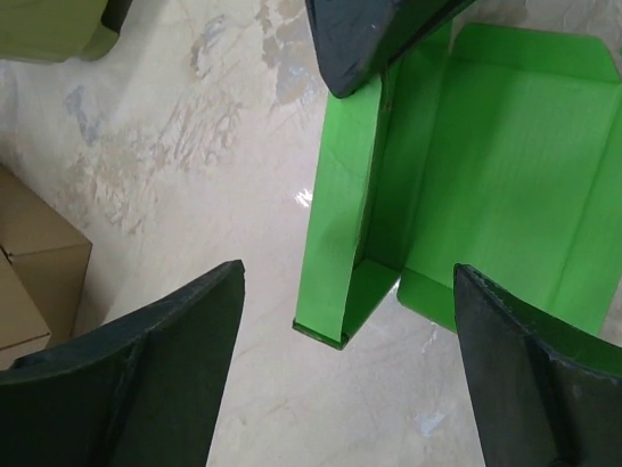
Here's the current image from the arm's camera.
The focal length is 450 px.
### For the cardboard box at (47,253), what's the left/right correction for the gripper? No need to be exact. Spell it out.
Left: two hundred fifty-two millimetres

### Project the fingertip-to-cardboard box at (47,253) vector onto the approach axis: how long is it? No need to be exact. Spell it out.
One hundred twenty-four millimetres

